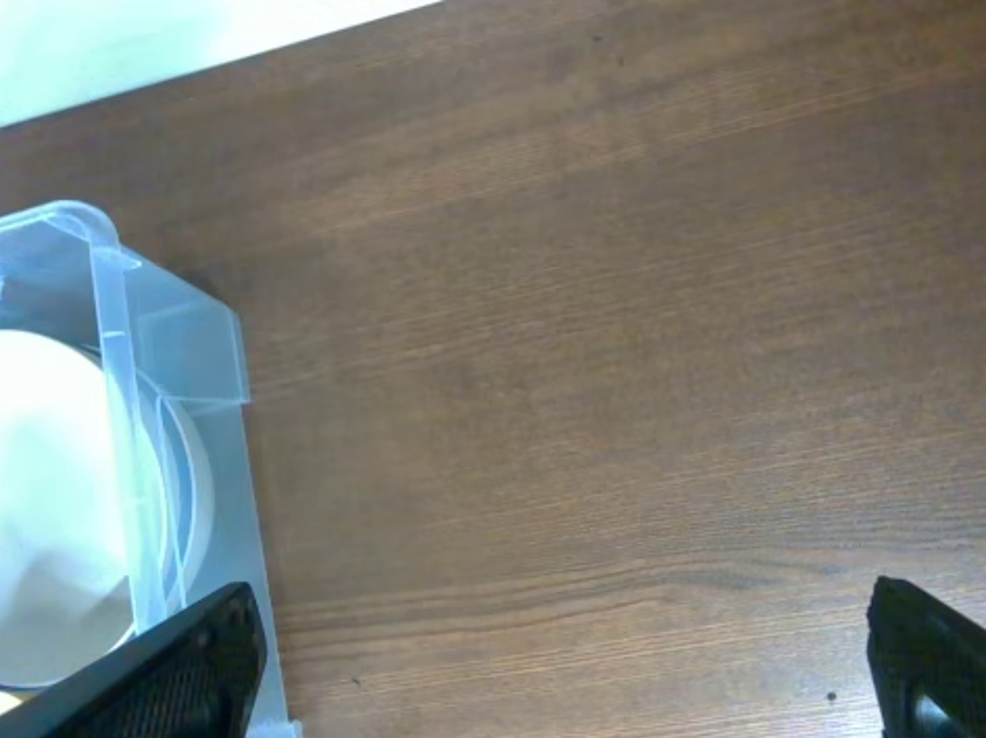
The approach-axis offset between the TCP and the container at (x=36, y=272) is 0.29 m.
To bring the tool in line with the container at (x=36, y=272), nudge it left.
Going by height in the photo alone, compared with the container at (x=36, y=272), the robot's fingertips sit lower.
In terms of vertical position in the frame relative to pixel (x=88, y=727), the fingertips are further up.
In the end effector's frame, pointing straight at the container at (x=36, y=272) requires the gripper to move down.
